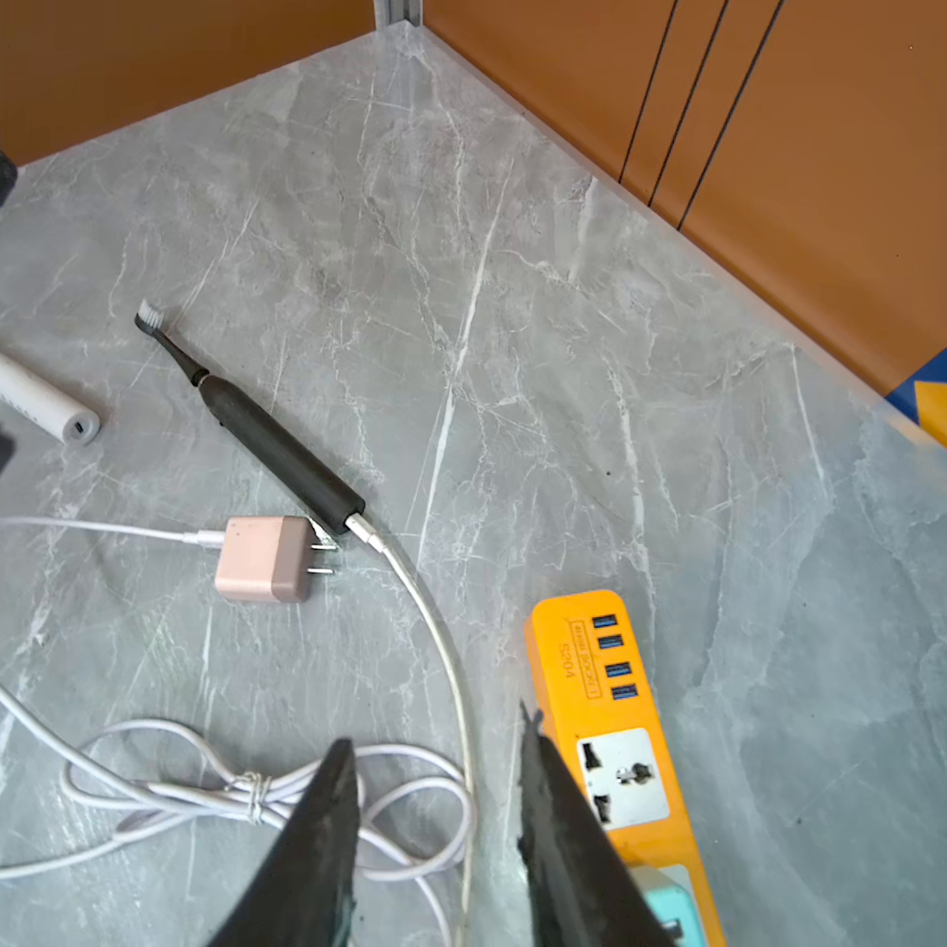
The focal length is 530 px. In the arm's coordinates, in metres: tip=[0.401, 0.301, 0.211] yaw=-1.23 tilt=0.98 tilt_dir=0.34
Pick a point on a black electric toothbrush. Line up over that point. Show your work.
Black electric toothbrush: pixel (275, 451)
Going straight down, the gripper lands at: (441, 778)
Gap right in the picture ≈ -0.102 m
Gap up in the picture ≈ 0.160 m
Picture right, in the arm's axes = (cos(yaw), sin(yaw)) = (cos(-1.23), sin(-1.23)) = (0.334, -0.942)
Picture up, in the arm's axes = (-sin(yaw), cos(yaw)) = (0.942, 0.334)
Move = gap right × picture right + gap up × picture up = -0.102 × (0.334, -0.942) + 0.160 × (0.942, 0.334) = (0.117, 0.150) m
Target = tip + move = (0.401, 0.301) + (0.117, 0.150) = (0.518, 0.451) m
Distance to move = √(0.117² + 0.150²) = 0.190 m
Lined up before the move (within 0.02 m)? 0.190 ≥ 0.02, so no
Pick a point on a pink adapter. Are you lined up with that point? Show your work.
Pink adapter: pixel (259, 558)
Going straight down, the gripper lands at: (441, 778)
Gap right in the picture ≈ -0.099 m
Gap up in the picture ≈ 0.096 m
Picture right, in the arm's axes = (cos(yaw), sin(yaw)) = (cos(-1.23), sin(-1.23)) = (0.334, -0.942)
Picture up, in the arm's axes = (-sin(yaw), cos(yaw)) = (0.942, 0.334)
Move = gap right × picture right + gap up × picture up = -0.099 × (0.334, -0.942) + 0.096 × (0.942, 0.334) = (0.057, 0.125) m
Target = tip + move = (0.401, 0.301) + (0.057, 0.125) = (0.458, 0.426) m
Distance to move = √(0.057² + 0.125²) = 0.137 m
Lined up (within 0.02 m)? 0.137 ≥ 0.02, so no
